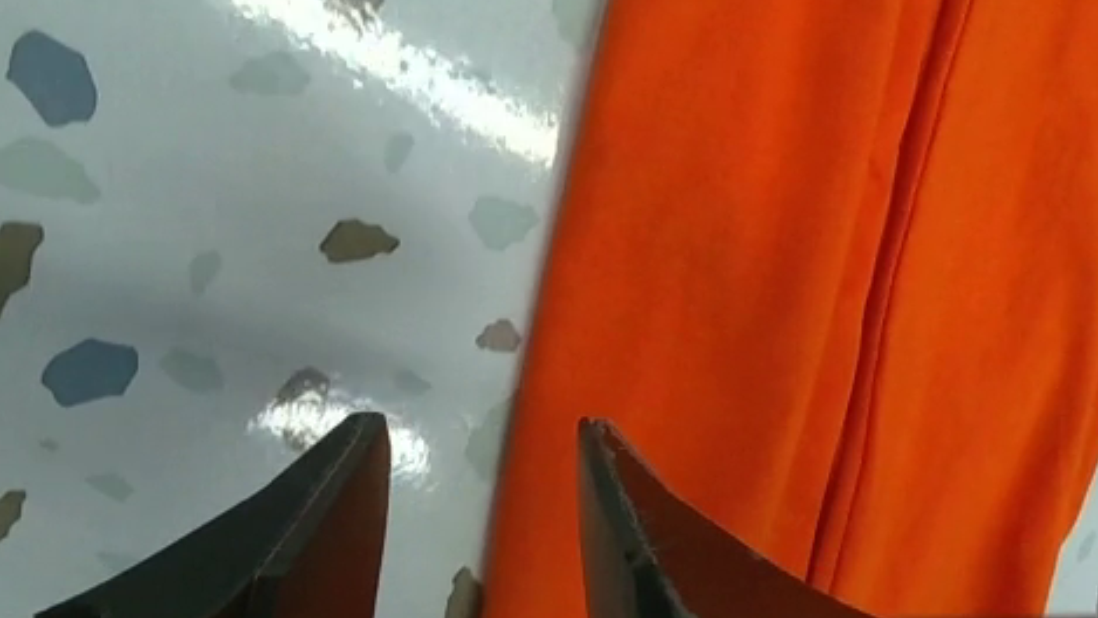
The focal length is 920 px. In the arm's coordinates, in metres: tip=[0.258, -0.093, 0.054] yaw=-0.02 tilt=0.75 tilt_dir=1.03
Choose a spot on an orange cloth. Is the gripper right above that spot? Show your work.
Orange cloth: pixel (928, 1)
Going straight down, the gripper lands at: (395, 360)
Offset right in the image ≈ 0.131 m
Offset up in the image ≈ 0.077 m
Image right, in the arm's axes = (cos(yaw), sin(yaw)) = (cos(-0.02), sin(-0.02)) = (1.000, -0.020)
Image up, in the arm's axes = (-sin(yaw), cos(yaw)) = (0.020, 1.000)
Move = offset right × image right + offset up × image up = 0.131 × (1.000, -0.020) + 0.077 × (0.020, 1.000) = (0.133, 0.074) m
Target = tip + move = (0.258, -0.093) + (0.133, 0.074) = (0.391, -0.019) m
Distance to move = √(0.133² + 0.074²) = 0.152 m
Lined up (within 0.02 m)? 0.152 ≥ 0.02, so no
